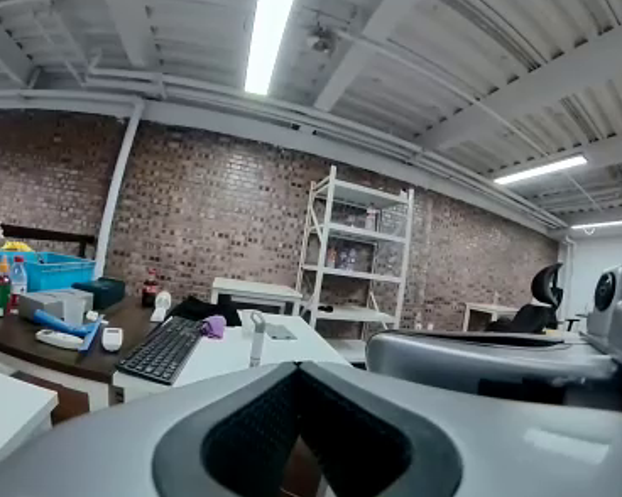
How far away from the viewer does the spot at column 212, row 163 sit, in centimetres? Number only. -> 255.9
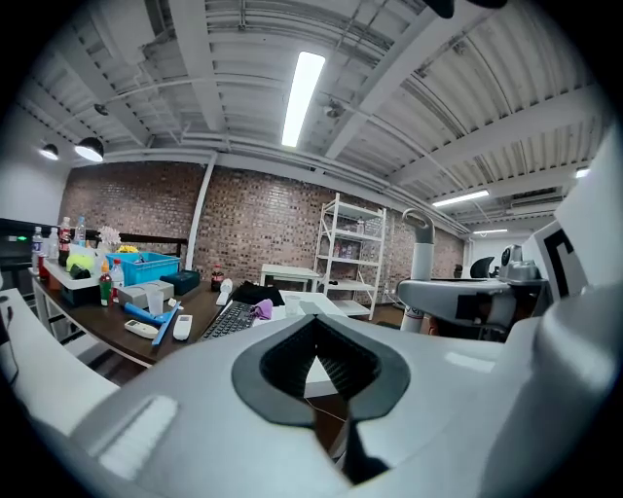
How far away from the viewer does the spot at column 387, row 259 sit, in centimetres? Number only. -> 318.4
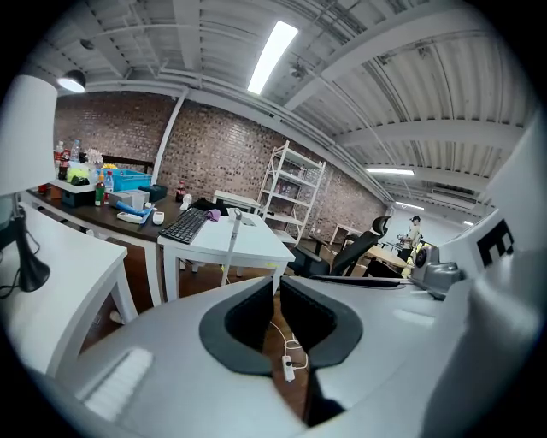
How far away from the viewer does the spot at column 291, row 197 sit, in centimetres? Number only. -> 307.6
